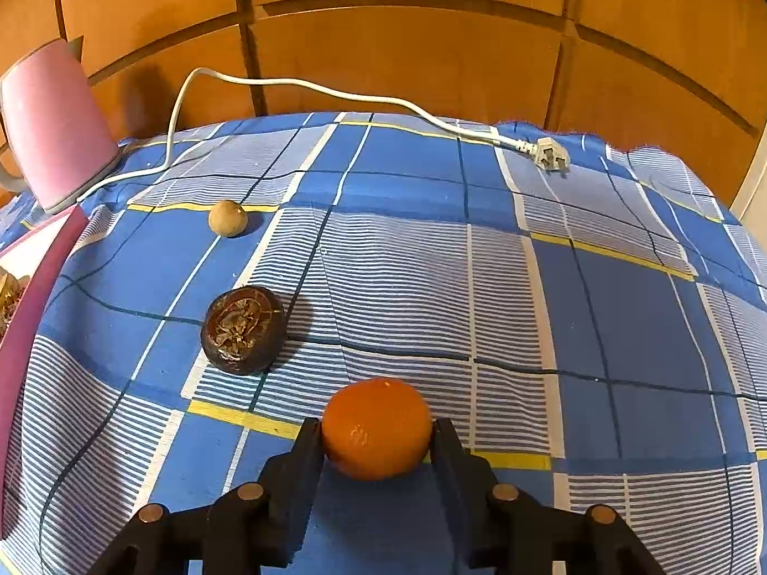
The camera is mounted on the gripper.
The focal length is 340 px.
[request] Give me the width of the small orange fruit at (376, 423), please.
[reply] About 3.6 cm.
